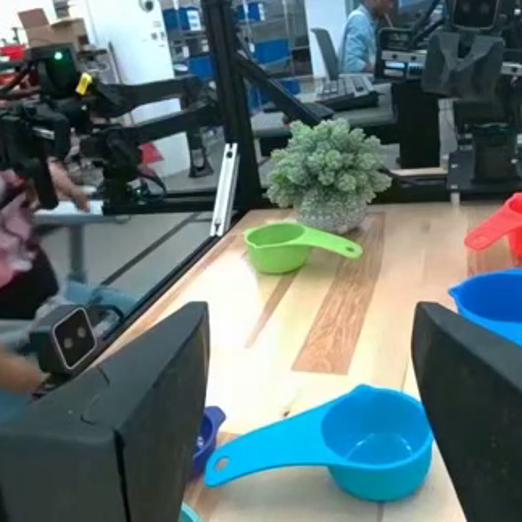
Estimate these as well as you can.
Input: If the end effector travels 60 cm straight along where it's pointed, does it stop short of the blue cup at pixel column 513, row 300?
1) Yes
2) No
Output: 2)
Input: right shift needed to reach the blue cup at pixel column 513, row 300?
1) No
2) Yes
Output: 2)
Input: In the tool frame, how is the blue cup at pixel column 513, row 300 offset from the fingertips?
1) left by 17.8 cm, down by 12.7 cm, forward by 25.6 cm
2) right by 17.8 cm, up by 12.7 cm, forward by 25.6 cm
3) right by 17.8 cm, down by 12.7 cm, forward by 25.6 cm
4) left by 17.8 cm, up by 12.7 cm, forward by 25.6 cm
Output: 3)
